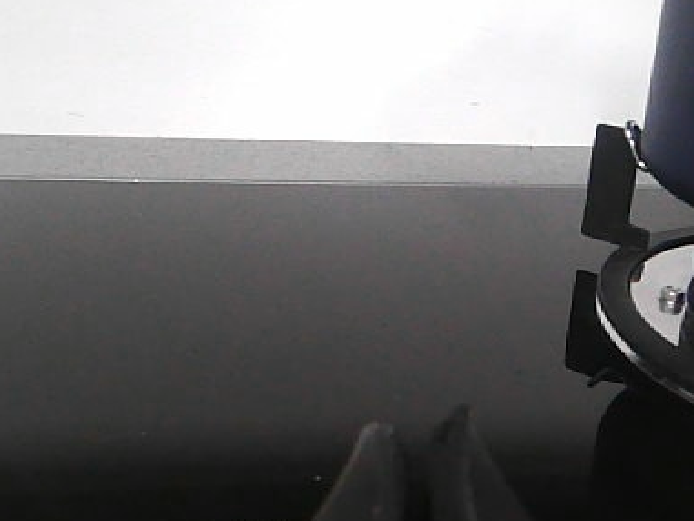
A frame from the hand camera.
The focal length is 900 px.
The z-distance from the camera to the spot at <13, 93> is 54 centimeters.
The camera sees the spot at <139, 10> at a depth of 52 centimeters.
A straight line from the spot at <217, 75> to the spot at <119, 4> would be 7 centimeters long.
